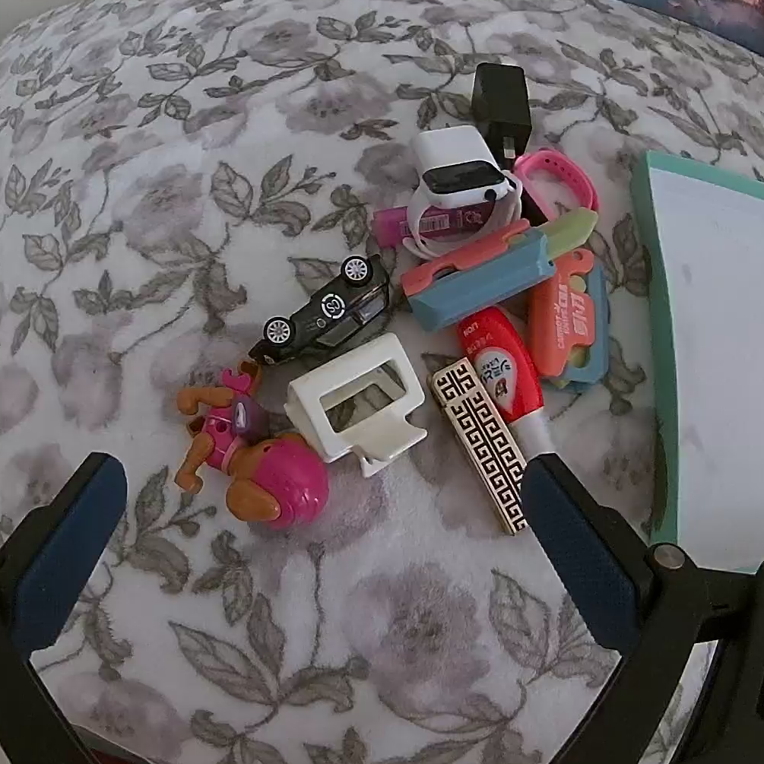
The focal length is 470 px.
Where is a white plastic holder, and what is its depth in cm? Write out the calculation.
Location: (384, 433)
Edges: (307, 440), (419, 383)
Apparent size = sqrt((419 - 307)**2 + (440 - 383)**2) = 126 px
True size ~ 5.4 cm
Depth = focal length * true size / apparent size = 470 * 5.4 / 126 = 20.1 cm
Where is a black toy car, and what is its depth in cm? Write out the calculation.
Location: (354, 296)
Edges: (264, 363), (384, 270)
Apparent size = sqrt((384 - 264)**2 + (363 - 270)**2) = 152 px
True size ~ 6.9 cm
Depth = focal length * true size / apparent size = 470 * 6.9 / 152 = 21.3 cm
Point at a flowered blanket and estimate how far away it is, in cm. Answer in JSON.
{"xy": [169, 159], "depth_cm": 30.2}
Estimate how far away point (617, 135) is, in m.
0.257
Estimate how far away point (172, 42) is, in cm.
37.7
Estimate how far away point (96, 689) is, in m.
0.169
